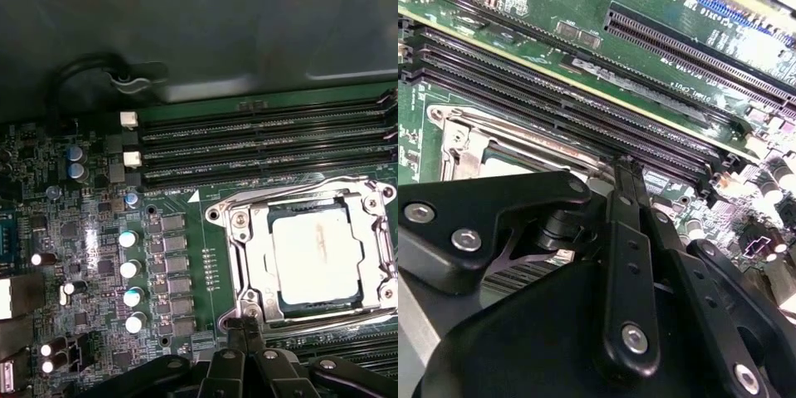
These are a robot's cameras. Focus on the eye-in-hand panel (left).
1. Find the distance between the spot at <80, 333> and the camera. No need to be exact. Tell me briefly.
The depth of the spot at <80, 333> is 0.16 meters.
2. Tell me the distance from the camera to the spot at <315, 379>. No need to be exact. Use a full sentence.
The z-distance from the camera to the spot at <315, 379> is 0.10 meters.
3. So how far away from us is the green circuit board located at <95, 249> in this picture? No need to be exact. Use a full sentence.
The green circuit board located at <95, 249> sits 0.17 meters from the camera.
4. What's the depth of the spot at <77, 21> in this frame? No need to be exact. Use a full sentence.
The camera sees the spot at <77, 21> at a depth of 0.12 meters.
5. Of the two, the spot at <62, 32> and the spot at <79, 125>, which is closest to the camera? Use a full sentence.
Measured from the camera, the closer of the spot at <62, 32> and the spot at <79, 125> is the spot at <62, 32>.
6. Depth of the spot at <93, 312> from the viewer? No need to be exact. Use a full sentence.
From the viewpoint of this photo, the spot at <93, 312> is 0.17 meters away.
7. Distance from the spot at <298, 111> to the green circuit board located at <95, 249>? No need to be exact. Use a full sentence.
Measured point to point, the green circuit board located at <95, 249> and the spot at <298, 111> are 0.13 meters apart.
